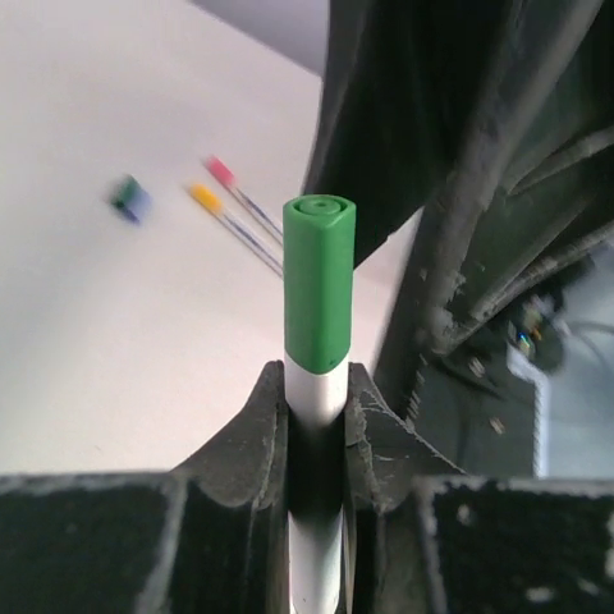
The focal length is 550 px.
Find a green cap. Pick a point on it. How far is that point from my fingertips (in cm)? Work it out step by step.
Where the fingertips would meet: at (320, 375), depth ≈ 14.9 cm
Green cap: at (317, 216), depth ≈ 9.1 cm
Ahead = object depth − fingertip depth = 9.1 − 14.9 = -5.8 cm
Right of the fingertips ≈ 0.0 cm
Down from the fingertips ≈ -3.3 cm
Distance = √(ahead² + right² + down²) = √((-5.8)² + 0.0² + (-3.3)²) = 6.7 cm
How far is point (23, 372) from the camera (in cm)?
33.6
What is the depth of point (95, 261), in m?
0.403
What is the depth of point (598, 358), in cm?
57.9
